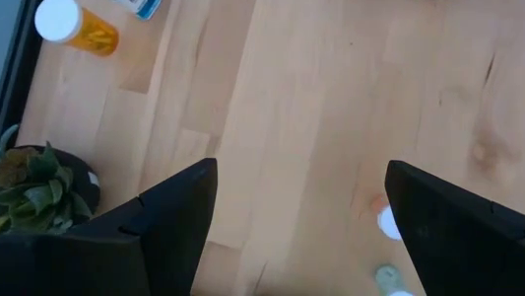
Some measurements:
Along the direction of approach, how far does the plant @ column 15, row 178 lie ahead of the tips in inches? A rough figure will do. -> 5 inches.
How far must the end effector travel sideways and vertically to aim directly at the plant @ column 15, row 178 in inches? A rough figure will do. -> 9 inches left, 3 inches down.
